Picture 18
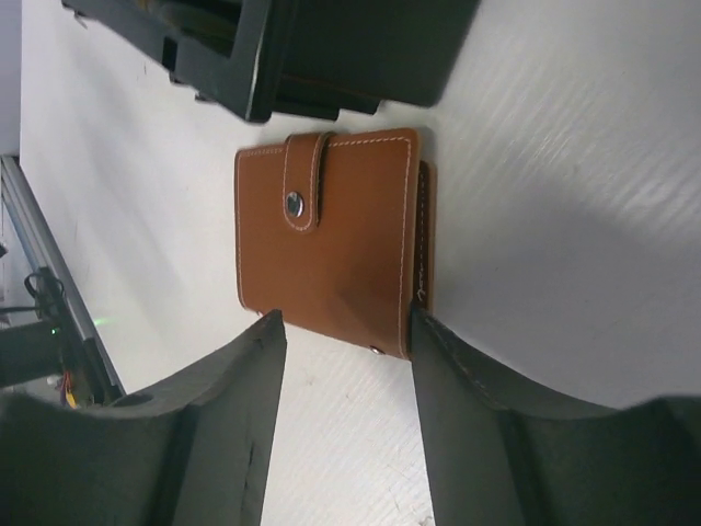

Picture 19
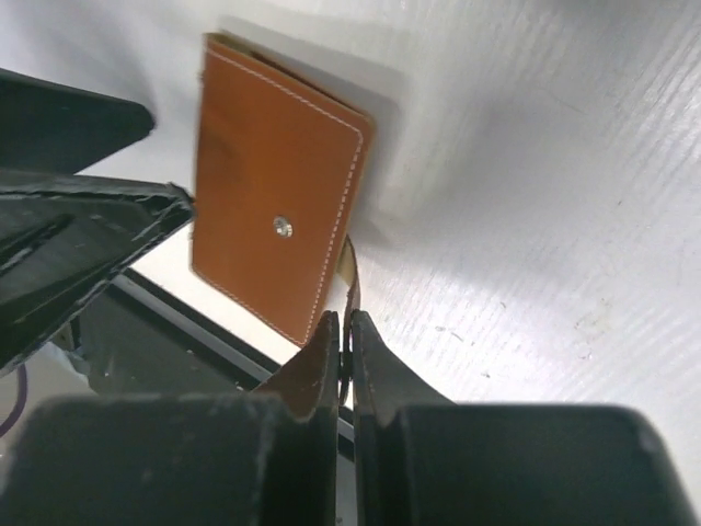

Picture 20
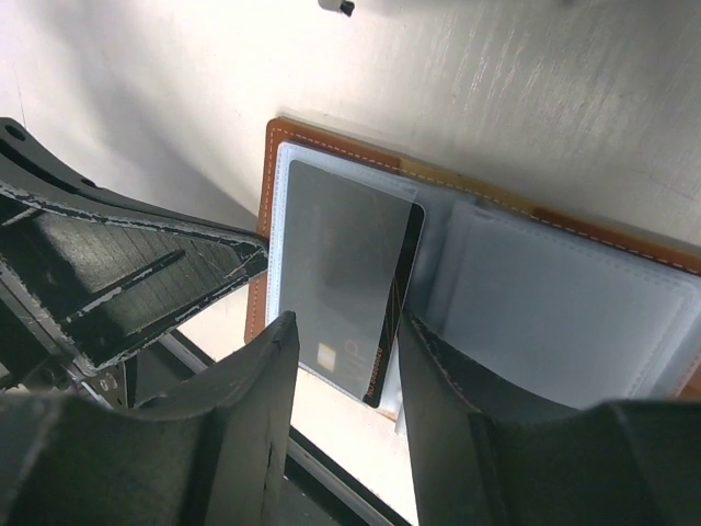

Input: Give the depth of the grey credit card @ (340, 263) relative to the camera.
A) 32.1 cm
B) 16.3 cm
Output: B)
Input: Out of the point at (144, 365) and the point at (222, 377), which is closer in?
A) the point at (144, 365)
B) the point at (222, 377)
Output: B)
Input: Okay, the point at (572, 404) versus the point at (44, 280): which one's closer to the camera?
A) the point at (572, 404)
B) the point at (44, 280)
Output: A)
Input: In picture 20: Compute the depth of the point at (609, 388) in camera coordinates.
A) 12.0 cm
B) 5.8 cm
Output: A)
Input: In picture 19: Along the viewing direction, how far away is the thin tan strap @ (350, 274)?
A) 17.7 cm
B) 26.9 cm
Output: A)
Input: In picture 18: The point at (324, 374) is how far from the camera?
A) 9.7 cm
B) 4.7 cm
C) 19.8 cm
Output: C)
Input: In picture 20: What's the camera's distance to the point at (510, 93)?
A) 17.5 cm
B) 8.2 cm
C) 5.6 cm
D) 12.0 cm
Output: D)
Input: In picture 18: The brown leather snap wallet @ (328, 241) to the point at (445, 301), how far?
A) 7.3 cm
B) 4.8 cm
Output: B)
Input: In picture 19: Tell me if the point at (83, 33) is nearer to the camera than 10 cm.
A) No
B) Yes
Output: A)
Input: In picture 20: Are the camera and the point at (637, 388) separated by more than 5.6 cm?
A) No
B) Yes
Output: B)
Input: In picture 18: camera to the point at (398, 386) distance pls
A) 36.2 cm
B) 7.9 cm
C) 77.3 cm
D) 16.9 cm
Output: D)
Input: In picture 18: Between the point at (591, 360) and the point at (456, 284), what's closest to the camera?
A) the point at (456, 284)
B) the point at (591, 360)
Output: B)
